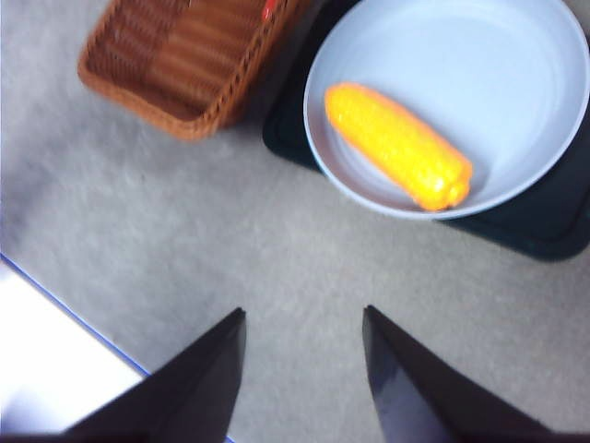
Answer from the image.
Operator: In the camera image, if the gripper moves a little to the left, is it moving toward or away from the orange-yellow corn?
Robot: away from
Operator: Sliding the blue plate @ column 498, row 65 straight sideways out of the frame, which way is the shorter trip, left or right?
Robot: right
